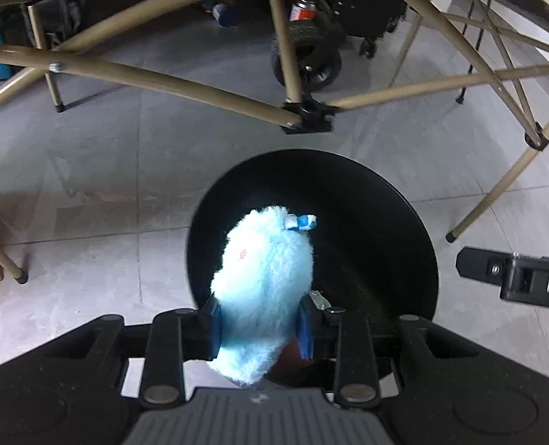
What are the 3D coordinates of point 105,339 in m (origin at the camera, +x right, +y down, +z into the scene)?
(-0.044, 0.031, 0.077)

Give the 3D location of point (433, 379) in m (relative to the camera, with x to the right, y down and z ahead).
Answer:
(0.035, 0.034, 0.061)

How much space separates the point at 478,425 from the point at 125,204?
608mm

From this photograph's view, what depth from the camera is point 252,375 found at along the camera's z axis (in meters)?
0.128

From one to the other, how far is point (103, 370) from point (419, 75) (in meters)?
1.204

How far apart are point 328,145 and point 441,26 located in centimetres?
52.2

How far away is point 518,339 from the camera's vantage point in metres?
0.558

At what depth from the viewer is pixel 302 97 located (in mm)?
296

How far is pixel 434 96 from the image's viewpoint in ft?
3.099

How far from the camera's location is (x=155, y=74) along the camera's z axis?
21.6cm

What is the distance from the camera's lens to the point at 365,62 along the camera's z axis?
96.3 cm

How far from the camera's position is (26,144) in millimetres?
588

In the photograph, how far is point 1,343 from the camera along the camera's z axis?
0.388 metres

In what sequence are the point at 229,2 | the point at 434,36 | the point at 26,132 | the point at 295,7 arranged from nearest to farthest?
1. the point at 26,132
2. the point at 295,7
3. the point at 229,2
4. the point at 434,36

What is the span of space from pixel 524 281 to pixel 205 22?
1.121 m

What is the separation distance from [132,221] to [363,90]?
0.700m

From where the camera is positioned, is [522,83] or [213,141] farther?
[522,83]

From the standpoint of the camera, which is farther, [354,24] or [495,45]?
[495,45]

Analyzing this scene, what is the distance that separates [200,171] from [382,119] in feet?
1.615

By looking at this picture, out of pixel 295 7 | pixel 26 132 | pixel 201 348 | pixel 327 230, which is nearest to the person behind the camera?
pixel 201 348

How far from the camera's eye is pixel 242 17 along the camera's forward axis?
98.6 cm

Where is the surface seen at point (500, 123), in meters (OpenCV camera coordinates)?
(0.818, -0.348, 0.975)

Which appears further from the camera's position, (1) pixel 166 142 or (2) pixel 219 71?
(2) pixel 219 71
